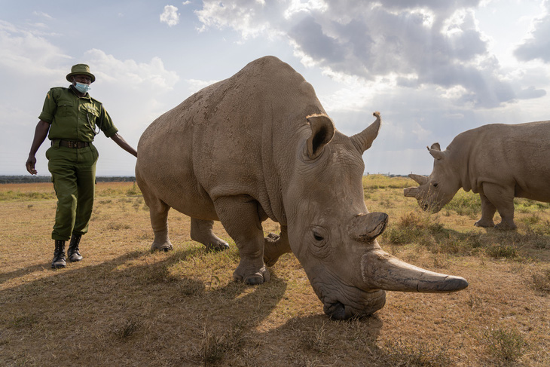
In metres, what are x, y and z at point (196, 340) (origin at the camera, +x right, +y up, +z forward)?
(-0.57, -1.14, 2.34)

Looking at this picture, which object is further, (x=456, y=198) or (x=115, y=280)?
(x=456, y=198)

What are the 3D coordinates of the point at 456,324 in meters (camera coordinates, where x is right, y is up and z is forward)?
(1.44, -1.12, 2.56)

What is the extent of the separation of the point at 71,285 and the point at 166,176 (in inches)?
63.0

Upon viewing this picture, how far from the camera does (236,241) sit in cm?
354

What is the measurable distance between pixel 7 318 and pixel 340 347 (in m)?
2.78

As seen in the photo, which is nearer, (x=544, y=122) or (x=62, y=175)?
(x=62, y=175)

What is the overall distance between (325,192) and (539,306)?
88.7 inches

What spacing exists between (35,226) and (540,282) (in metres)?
9.55

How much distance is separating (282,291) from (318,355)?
4.06 ft

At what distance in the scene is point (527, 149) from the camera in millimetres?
6527

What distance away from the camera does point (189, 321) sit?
2.65m

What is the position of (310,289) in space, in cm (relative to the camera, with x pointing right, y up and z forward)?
(38, -112, 341)

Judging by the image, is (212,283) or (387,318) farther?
(212,283)

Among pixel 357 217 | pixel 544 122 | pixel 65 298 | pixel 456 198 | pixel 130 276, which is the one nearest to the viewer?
pixel 357 217

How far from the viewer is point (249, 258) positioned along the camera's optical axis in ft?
11.8

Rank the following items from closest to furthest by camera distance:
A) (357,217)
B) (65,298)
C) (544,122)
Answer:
(357,217), (65,298), (544,122)

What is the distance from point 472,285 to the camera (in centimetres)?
338

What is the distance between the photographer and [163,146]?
4207 millimetres

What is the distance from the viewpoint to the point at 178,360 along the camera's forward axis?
2070 mm

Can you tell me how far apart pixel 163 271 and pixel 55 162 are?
2.15 metres

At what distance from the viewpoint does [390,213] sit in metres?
9.62

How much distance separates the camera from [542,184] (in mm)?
6375
